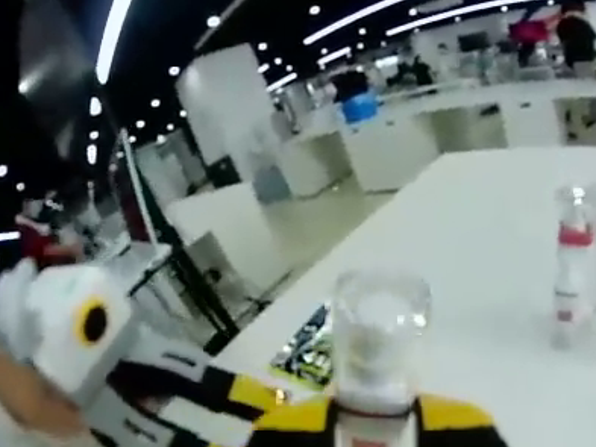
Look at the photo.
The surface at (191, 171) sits 520 cm from the camera.
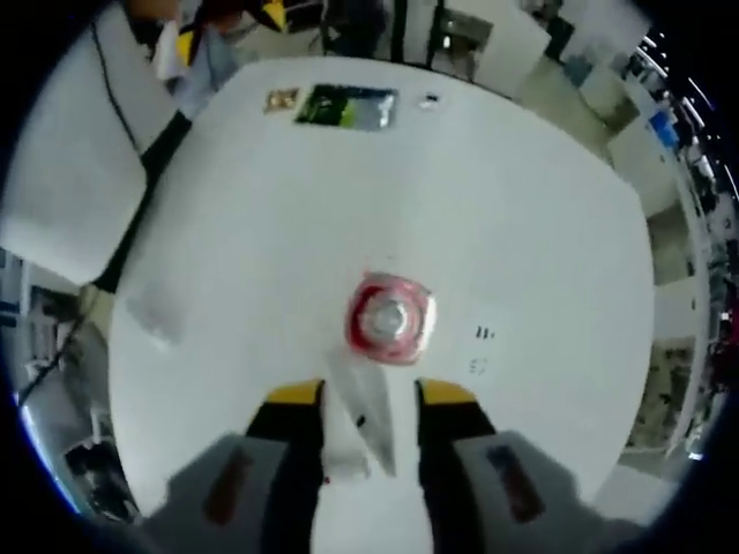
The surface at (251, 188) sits 29 cm from the camera.
